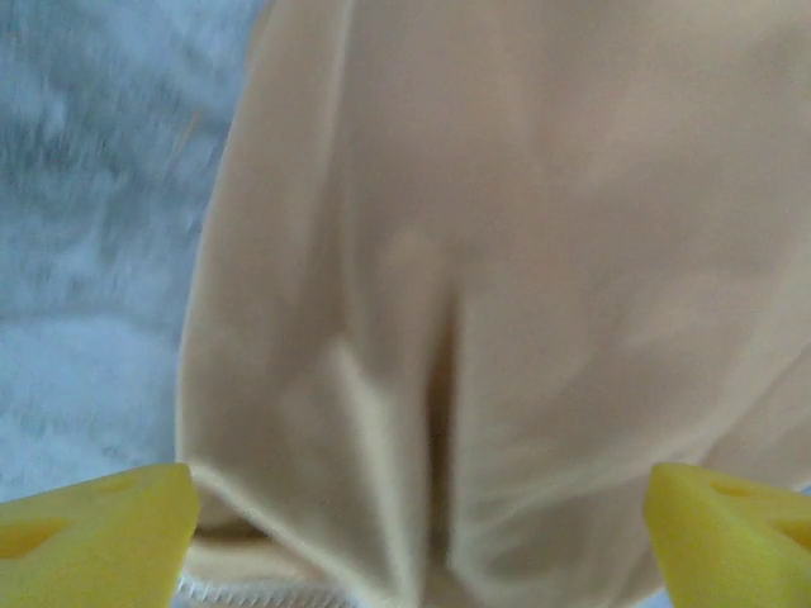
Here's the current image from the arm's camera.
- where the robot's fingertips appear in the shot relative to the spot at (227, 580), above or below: above
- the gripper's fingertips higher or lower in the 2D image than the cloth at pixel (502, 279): lower
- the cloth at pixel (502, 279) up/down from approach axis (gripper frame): up by 21 mm
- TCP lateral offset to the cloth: right by 22 mm
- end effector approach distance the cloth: 53 mm
